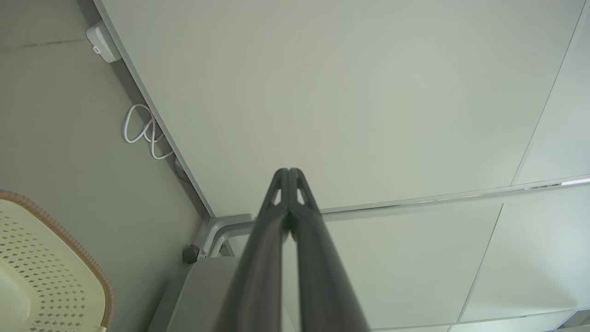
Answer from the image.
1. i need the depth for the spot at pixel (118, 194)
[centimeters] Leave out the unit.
60.0
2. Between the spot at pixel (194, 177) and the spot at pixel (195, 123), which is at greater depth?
spot at pixel (194, 177)
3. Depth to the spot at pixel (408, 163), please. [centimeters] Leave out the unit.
78.7
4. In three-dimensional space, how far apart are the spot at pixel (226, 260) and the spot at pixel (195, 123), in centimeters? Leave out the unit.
44.5
